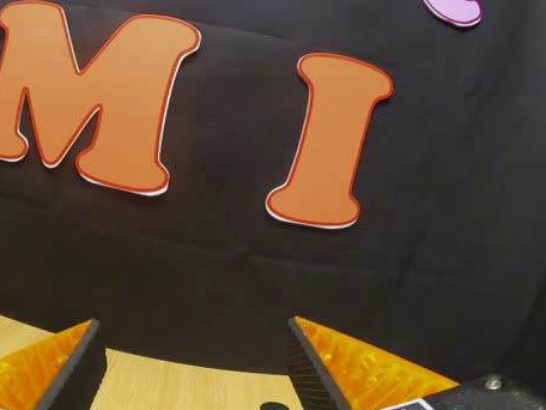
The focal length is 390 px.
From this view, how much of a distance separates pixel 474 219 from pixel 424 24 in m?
0.400

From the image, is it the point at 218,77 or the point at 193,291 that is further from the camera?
the point at 193,291

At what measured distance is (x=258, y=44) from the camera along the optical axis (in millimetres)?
542

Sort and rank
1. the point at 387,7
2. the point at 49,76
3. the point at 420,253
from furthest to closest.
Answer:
the point at 420,253, the point at 387,7, the point at 49,76

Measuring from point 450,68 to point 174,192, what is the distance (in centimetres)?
52.9

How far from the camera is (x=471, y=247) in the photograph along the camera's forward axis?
660 mm

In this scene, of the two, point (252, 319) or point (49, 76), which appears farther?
point (252, 319)

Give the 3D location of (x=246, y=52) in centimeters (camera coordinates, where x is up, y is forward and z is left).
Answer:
(26.0, 54.1, 3.4)

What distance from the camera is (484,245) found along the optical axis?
0.664 m

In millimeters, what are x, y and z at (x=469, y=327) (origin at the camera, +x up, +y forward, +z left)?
(-303, 704, -429)

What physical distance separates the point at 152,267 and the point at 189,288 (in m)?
0.073

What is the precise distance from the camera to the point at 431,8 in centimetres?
56.2

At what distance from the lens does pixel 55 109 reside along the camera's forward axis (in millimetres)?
507

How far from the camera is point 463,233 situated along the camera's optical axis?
0.652 metres

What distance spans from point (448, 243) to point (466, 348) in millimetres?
307

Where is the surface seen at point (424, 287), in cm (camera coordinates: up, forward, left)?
(-17.6, 66.5, -28.5)

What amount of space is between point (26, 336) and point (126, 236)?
0.325 m

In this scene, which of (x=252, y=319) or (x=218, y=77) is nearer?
(x=218, y=77)

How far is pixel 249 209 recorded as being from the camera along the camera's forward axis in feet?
1.941

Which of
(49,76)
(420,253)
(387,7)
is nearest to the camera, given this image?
(49,76)

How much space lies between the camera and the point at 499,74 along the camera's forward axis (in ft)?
1.985

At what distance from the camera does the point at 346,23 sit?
55.4 cm

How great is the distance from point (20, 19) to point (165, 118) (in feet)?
1.087
